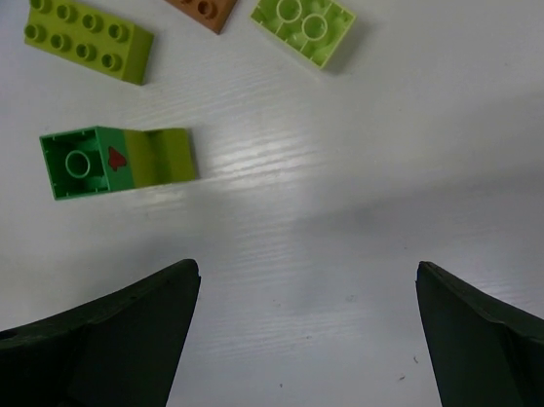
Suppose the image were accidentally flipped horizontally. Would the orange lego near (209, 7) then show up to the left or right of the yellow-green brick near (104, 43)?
left
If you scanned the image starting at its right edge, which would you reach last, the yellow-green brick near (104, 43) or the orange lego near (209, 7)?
the yellow-green brick
